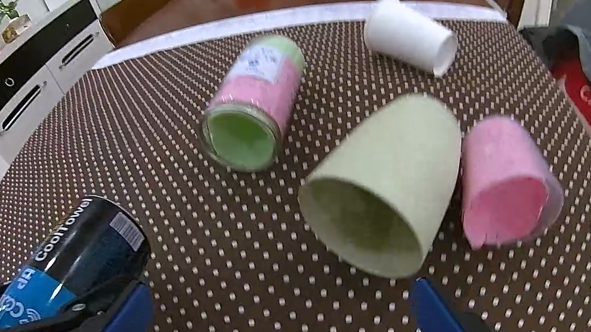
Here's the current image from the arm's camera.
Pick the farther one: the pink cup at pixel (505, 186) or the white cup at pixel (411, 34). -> white cup
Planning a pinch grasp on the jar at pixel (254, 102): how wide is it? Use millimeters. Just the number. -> 61
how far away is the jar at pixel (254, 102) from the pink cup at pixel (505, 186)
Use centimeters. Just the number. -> 17.9
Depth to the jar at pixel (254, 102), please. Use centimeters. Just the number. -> 23.2
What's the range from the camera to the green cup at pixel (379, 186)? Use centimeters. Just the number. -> 14.0
